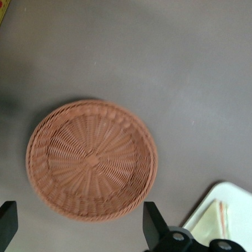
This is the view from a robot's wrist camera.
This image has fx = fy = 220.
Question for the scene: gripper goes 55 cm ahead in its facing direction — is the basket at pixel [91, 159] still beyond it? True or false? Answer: False.
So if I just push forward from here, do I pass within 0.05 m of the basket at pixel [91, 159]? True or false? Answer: False.
